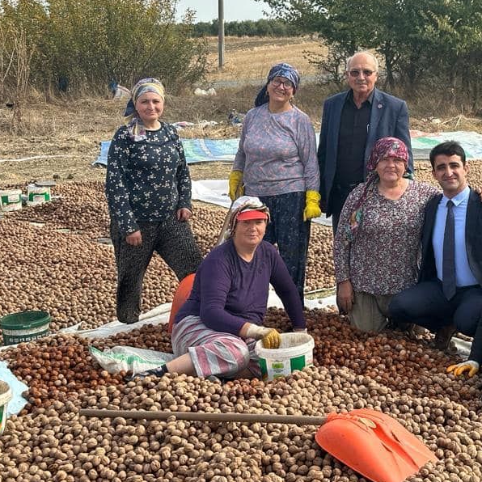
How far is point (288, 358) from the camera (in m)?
3.824
